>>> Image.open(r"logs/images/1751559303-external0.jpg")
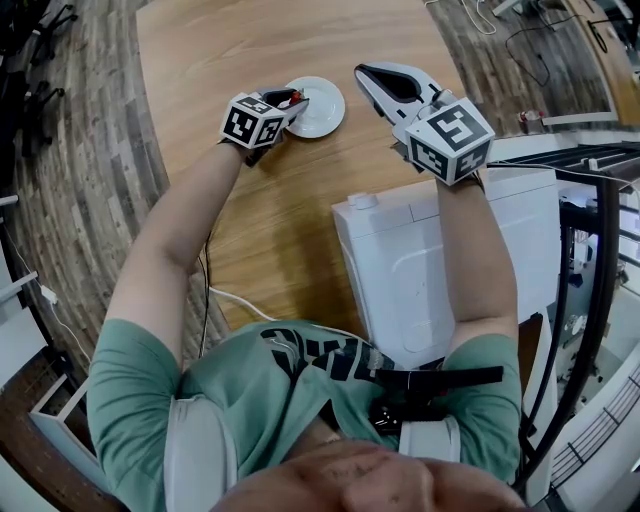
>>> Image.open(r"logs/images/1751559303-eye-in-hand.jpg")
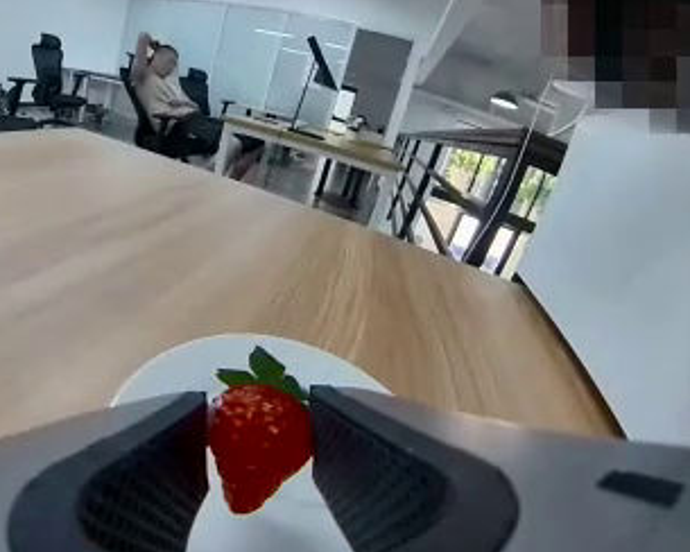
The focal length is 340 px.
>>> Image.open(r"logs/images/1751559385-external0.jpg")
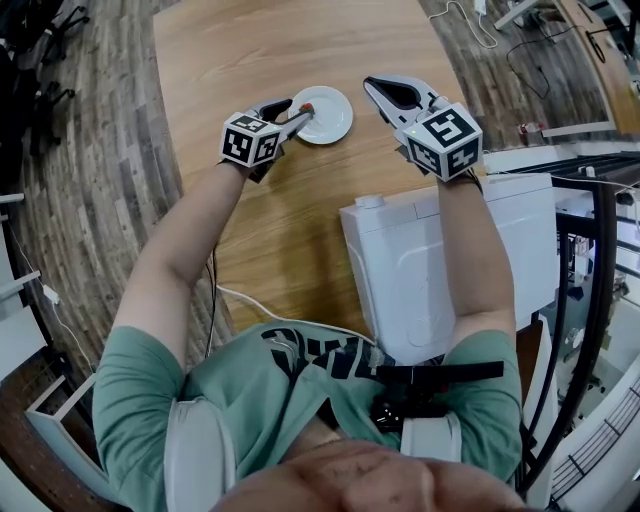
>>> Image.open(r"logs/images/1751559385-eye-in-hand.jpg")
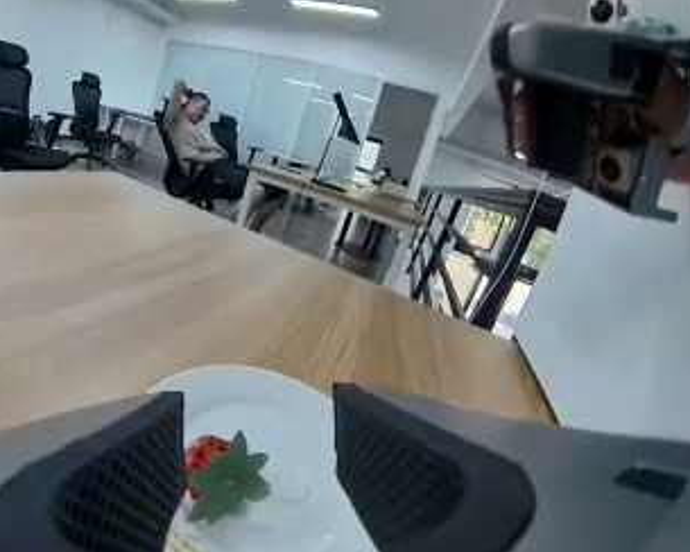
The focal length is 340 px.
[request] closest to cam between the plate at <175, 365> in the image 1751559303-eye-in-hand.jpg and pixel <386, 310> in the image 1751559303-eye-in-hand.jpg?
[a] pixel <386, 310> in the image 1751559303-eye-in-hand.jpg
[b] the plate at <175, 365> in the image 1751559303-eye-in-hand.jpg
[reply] b
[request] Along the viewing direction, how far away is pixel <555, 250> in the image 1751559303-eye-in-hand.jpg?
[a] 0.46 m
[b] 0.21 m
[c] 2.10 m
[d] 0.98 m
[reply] a
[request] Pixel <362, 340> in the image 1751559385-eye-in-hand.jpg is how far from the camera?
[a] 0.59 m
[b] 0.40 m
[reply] b
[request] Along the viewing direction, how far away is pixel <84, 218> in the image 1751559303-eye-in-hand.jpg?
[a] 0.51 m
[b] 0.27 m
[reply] b
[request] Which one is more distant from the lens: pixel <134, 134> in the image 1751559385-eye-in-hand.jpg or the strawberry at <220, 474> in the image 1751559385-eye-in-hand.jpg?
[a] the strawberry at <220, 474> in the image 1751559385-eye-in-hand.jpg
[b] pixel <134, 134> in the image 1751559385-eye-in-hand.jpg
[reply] b
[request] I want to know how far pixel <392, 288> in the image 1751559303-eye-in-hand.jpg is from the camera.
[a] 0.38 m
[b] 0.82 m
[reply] a
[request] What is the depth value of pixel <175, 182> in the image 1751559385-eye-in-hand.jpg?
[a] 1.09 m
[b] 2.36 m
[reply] b
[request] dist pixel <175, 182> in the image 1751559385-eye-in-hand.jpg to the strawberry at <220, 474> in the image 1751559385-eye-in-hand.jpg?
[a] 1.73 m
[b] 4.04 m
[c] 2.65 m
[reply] c
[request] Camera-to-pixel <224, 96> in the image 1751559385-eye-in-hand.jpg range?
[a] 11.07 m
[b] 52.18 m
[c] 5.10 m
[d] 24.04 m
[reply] c
